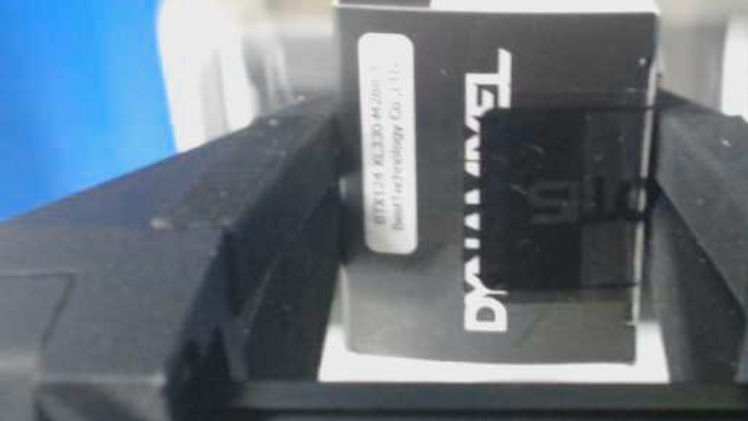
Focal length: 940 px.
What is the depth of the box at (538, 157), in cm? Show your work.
True size ≈ 4.4 cm
Opposite edges: (344, 151), (647, 161)
Apparent size = √((647 - 344)² + (161 - 151)²) = 303 px
Distance = focal length · true size / apparent size = 940 · 4.4 / 303 = 13.7 cm
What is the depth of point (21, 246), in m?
0.086
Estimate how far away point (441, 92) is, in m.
0.133
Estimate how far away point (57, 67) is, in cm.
41.4
